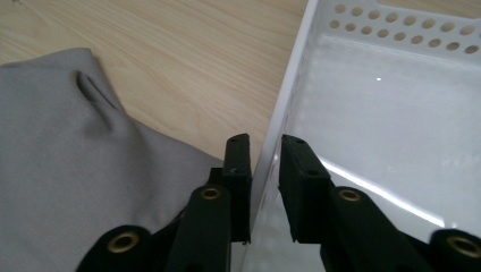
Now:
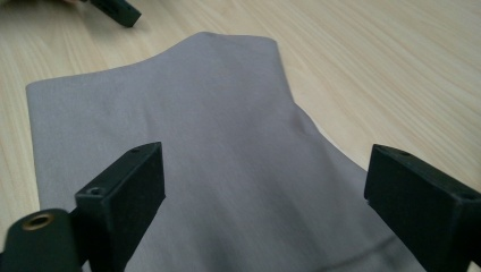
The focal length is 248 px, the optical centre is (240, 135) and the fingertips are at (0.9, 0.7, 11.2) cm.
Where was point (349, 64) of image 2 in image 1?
[171, 44]
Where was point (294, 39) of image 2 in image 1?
[113, 38]
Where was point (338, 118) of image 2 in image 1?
[165, 101]
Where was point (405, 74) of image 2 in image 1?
[223, 35]
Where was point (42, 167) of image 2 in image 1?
out of view
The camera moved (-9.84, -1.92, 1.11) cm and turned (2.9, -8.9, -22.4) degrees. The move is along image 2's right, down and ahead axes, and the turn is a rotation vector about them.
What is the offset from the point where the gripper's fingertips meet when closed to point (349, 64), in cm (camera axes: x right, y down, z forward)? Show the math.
Same point in image 1: (171, 44)
Lens distortion: small
Without the rotation = (171, 44) rotated by (-2.9, 8.9, 22.4) degrees = (247, 48)
Shift in x = 247 − 349 = -102 px
Pixels from centre = 247 − 240 = 7 px
Depth = (focal length × move right − pixels from centre × move ahead) / shift = (248 × (-9.84) − 7 × 1.11) / (-102) = (-2440.32 − 7.77) / (-102) = -2448.09 / (-102) = 24.0 cm
Right of the camera ≈ 10.7 cm
Down from the camera ≈ -7.0 cm
Offset = (right, down, depth) − fingertips = (10.7, -7.0, 24.0) − (0.9, 0.7, 11.2) = (9.8, -7.7, 12.8) cm
Between the fingers? no
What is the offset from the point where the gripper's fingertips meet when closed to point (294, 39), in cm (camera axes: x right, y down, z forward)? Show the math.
Same point in image 1: (113, 38)
Lens distortion: small
Without the rotation = (113, 38) rotated by (-2.9, 8.9, 22.4) degrees = (199, 26)
Shift in x = 199 − 294 = -95 px
Pixels from centre = 199 − 240 = -41 px
Depth = (focal length × move right − pixels from centre × move ahead) / shift = (248 × (-9.84) − (-41) × 1.11) / (-95) = (-2440.32 − (-45.51)) / (-95) = -2394.81 / (-95) = 25.2 cm
Right of the camera ≈ 5.6 cm
Down from the camera ≈ -9.9 cm
Offset = (right, down, depth) − fingertips = (5.6, -9.9, 25.2) − (0.9, 0.7, 11.2) = (4.7, -10.6, 14.0) cm
Between the fingers? no
